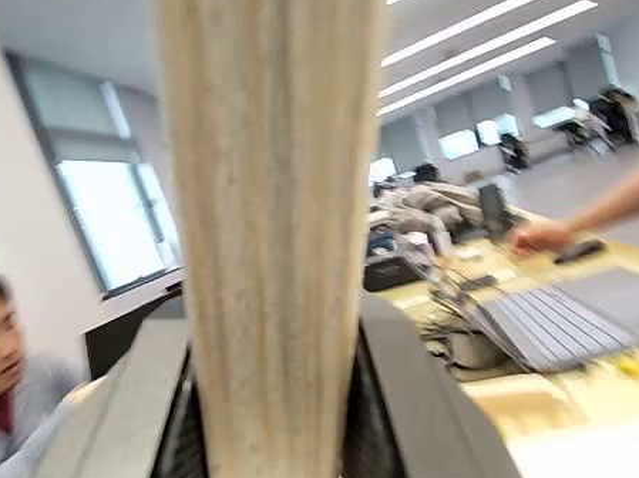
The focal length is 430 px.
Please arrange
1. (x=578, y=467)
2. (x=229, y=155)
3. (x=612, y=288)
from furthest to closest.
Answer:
(x=612, y=288)
(x=578, y=467)
(x=229, y=155)

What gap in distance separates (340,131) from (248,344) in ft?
0.10

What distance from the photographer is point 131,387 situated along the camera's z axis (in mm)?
60

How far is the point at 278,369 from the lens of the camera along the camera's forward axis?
63 millimetres

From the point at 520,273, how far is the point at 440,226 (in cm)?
53.9

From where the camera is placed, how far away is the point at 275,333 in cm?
6.1

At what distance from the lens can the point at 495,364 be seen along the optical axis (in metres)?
0.64

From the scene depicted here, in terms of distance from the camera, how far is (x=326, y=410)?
0.219 feet

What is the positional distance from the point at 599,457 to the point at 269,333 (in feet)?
1.49

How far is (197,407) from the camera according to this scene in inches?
2.53

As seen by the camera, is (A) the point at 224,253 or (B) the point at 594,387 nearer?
(A) the point at 224,253

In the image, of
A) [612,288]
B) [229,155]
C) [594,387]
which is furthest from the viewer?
[612,288]

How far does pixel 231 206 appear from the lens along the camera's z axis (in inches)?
2.13

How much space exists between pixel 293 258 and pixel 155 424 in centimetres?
2.9

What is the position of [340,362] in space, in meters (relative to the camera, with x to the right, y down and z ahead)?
(0.003, 0.019, 0.065)

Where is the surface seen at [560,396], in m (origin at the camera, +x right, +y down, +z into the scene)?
(0.264, 0.175, 0.495)

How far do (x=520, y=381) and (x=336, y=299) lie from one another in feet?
1.75

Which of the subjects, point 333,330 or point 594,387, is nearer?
point 333,330

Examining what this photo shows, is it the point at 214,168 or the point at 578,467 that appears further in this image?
the point at 578,467

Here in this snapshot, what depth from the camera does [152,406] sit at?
0.06 meters

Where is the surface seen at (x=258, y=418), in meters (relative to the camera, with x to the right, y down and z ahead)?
(-0.010, 0.028, 0.066)

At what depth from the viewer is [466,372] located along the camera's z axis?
644 millimetres
